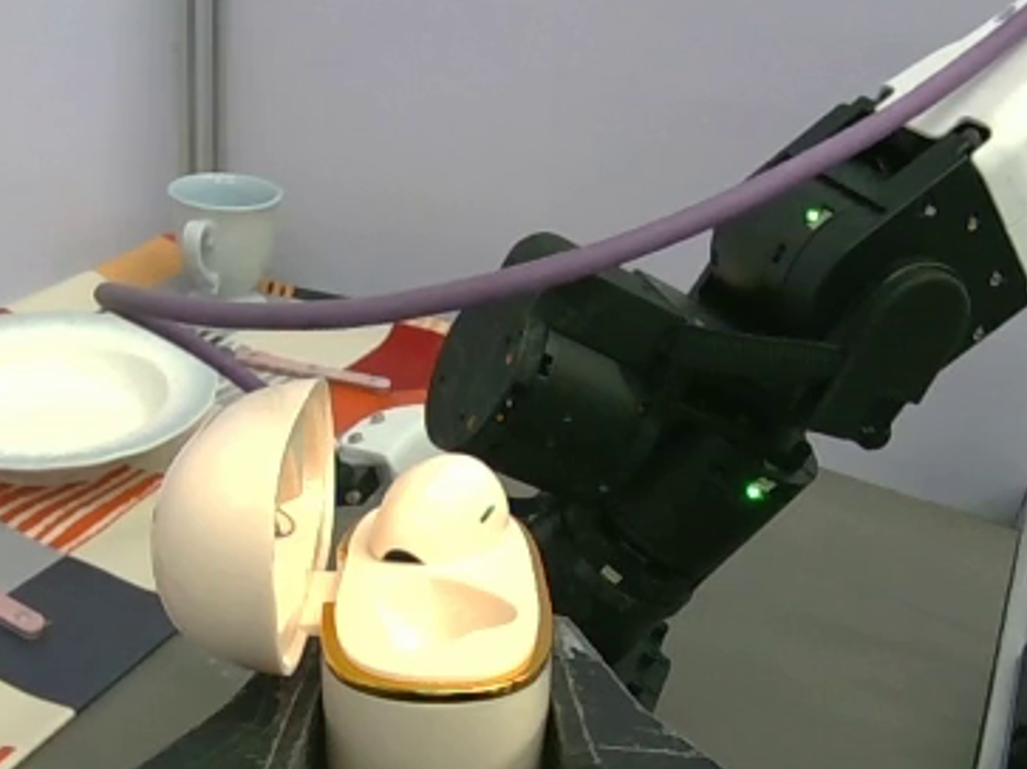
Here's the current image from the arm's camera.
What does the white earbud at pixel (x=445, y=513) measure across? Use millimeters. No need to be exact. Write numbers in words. thirteen millimetres
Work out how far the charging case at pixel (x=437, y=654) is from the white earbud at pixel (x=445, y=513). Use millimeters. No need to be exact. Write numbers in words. eighteen millimetres
